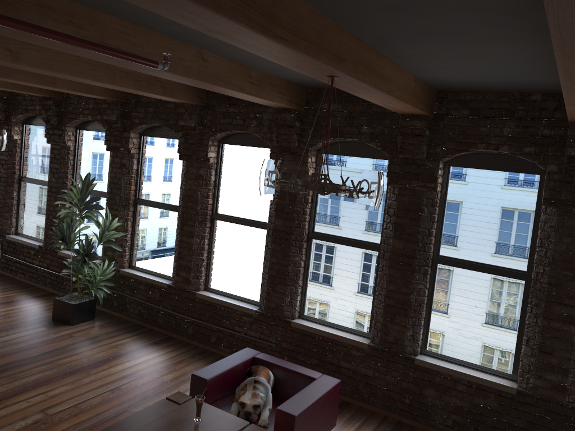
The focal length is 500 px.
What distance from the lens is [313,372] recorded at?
468cm

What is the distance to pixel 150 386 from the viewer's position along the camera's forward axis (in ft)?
17.4

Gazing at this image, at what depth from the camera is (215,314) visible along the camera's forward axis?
6.39m

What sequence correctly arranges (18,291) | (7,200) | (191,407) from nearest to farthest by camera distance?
(191,407) → (18,291) → (7,200)

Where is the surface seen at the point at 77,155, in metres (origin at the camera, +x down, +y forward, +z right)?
(-0.60, 8.06, -3.41)

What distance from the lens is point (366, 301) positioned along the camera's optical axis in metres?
5.52

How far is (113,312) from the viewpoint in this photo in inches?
289

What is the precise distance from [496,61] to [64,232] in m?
5.73

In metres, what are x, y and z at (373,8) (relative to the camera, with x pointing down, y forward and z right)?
(-0.95, 2.57, 0.44)

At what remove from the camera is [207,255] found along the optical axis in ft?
21.8

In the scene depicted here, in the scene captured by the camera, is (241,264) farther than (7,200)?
No

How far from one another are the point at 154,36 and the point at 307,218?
2.88 meters

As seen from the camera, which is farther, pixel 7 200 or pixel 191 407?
pixel 7 200

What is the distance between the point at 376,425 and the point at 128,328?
365 centimetres

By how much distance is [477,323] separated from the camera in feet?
16.2

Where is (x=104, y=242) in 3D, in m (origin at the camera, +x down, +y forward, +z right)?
(0.75, 7.47, -2.74)

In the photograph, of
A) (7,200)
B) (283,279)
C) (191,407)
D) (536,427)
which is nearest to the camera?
(191,407)

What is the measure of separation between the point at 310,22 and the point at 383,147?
8.93ft

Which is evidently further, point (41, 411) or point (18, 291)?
point (18, 291)

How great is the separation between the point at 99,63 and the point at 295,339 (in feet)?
12.1

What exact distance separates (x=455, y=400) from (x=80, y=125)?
6.64 m

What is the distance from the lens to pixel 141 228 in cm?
731

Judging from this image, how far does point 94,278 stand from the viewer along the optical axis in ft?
23.2
